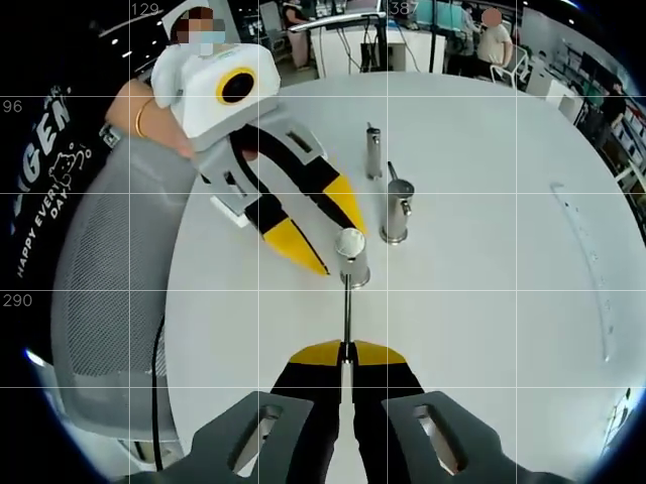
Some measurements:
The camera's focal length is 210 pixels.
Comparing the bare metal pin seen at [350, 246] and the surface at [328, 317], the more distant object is the surface at [328, 317].
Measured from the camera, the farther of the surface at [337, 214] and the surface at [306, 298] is the surface at [306, 298].
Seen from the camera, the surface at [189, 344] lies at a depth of 17.1 cm.
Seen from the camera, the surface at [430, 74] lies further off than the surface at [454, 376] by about 26.5 cm.
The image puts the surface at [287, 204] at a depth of 23.3 cm.
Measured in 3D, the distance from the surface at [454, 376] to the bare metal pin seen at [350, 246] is 14.0 cm.
